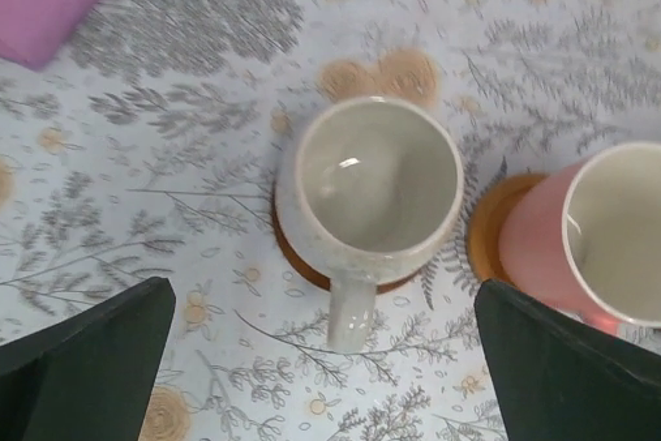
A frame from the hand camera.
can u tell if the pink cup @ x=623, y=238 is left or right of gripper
right

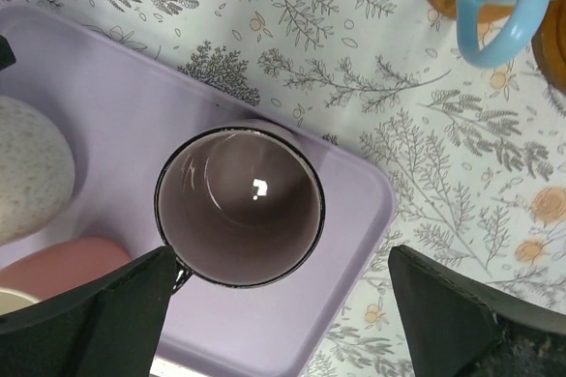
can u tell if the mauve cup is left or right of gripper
left

